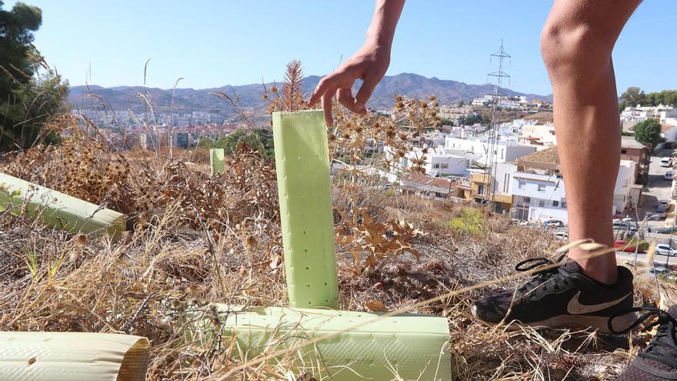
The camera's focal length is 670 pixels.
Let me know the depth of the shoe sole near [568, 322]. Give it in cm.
115.4 centimetres

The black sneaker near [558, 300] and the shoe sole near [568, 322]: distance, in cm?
5.2 centimetres

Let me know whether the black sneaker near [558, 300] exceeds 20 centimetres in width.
no

